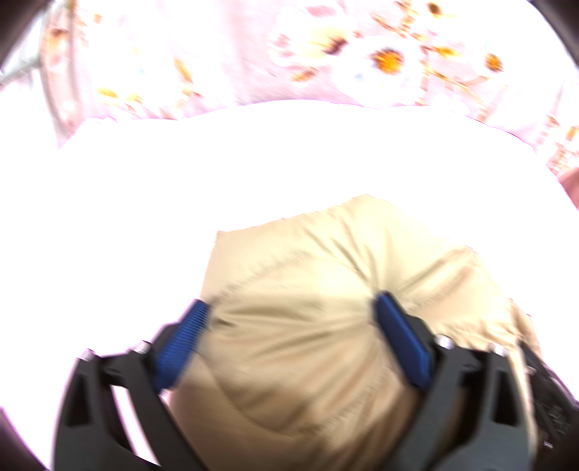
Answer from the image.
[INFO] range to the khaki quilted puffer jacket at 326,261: 4.1 inches.
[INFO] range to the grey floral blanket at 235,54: 13.9 inches.
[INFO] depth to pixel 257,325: 3.6 inches.
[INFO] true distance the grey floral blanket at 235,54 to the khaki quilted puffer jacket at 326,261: 19.3 inches.
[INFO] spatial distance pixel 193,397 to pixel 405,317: 3.9 inches.
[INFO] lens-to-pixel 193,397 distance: 2.9 inches.
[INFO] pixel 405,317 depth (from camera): 3.1 inches.
